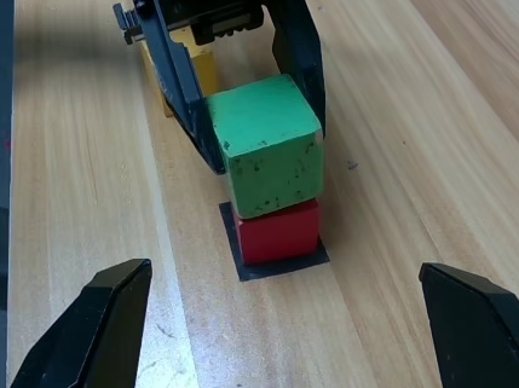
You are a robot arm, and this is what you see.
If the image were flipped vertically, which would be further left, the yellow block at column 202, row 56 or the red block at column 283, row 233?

the yellow block

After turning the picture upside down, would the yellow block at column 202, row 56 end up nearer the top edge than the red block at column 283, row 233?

no

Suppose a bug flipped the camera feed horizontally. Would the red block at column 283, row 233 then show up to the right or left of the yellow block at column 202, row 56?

left

